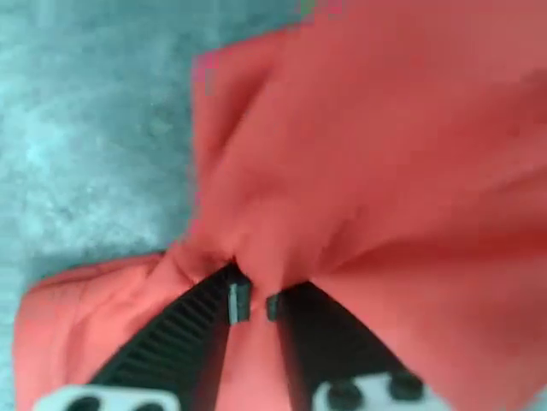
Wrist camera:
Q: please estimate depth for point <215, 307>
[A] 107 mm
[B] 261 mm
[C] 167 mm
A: [A]
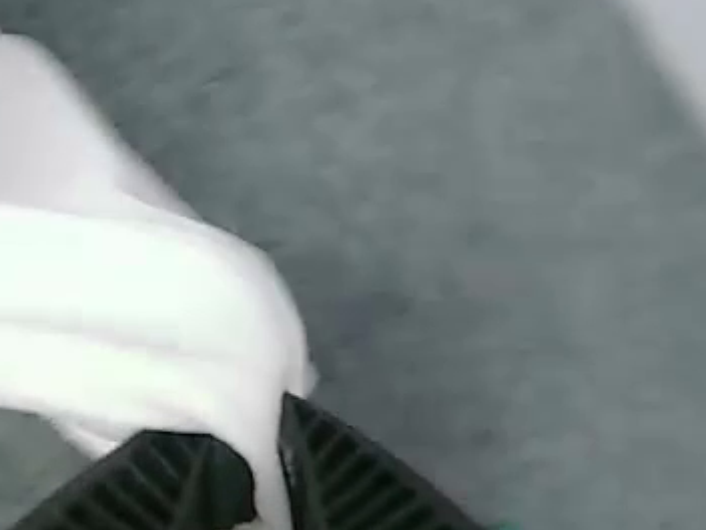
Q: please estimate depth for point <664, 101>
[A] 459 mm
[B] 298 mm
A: [A]
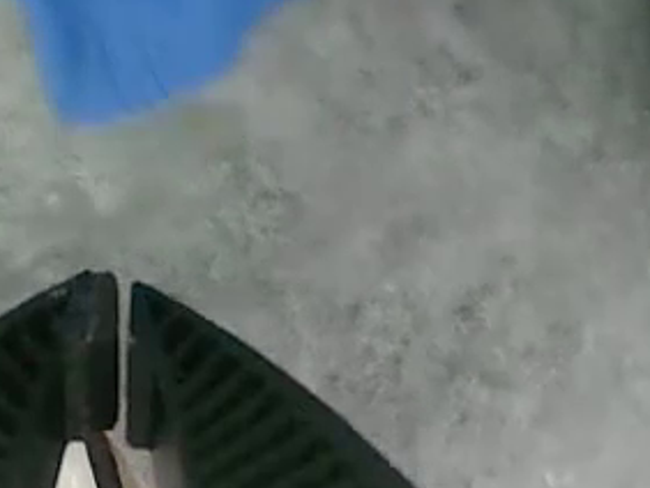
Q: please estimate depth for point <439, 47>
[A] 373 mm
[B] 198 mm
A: [B]
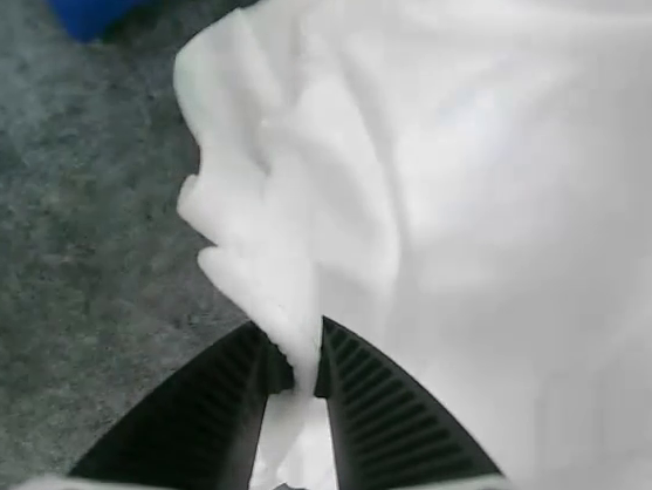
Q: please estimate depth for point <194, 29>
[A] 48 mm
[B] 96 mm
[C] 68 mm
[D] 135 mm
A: [D]
